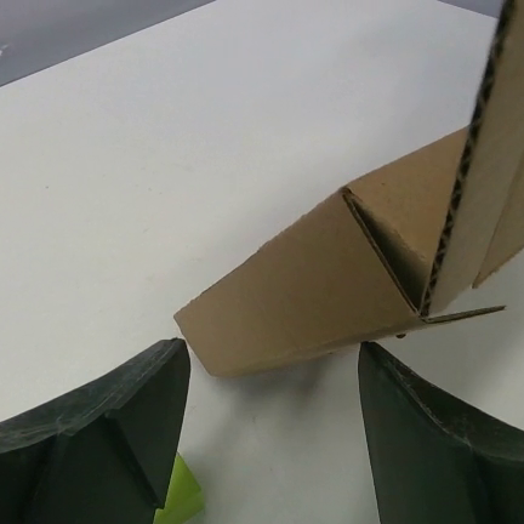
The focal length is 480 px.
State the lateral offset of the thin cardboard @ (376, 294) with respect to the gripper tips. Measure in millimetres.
25mm to the right
